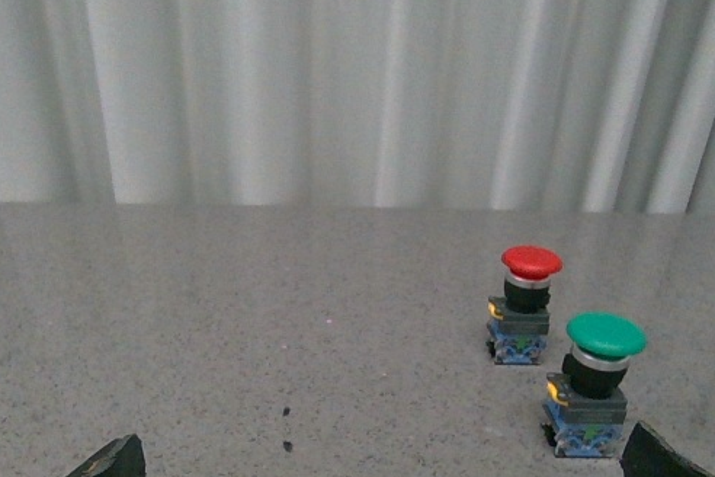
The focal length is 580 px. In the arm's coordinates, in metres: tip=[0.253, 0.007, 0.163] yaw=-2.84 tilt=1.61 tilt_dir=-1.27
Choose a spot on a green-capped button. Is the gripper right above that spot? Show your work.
Green-capped button: pixel (596, 384)
Where the gripper would land: below the picture
Gap right in the picture ≈ 0.134 m
Gap up in the picture ≈ 0.170 m
Picture right, in the arm's axes = (cos(yaw), sin(yaw)) = (cos(-2.84), sin(-2.84)) = (-0.955, -0.297)
Picture up, in the arm's axes = (-sin(yaw), cos(yaw)) = (0.297, -0.955)
Move = gap right × picture right + gap up × picture up = 0.134 × (-0.955, -0.297) + 0.170 × (0.297, -0.955) = (-0.077, -0.202) m
Target = tip + move = (0.253, 0.007) + (-0.077, -0.202) = (0.176, -0.195) m
Distance to move = √((-0.077)² + (-0.202)²) = 0.216 m
Lined up (within 0.02 m)? 0.216 ≥ 0.02, so no
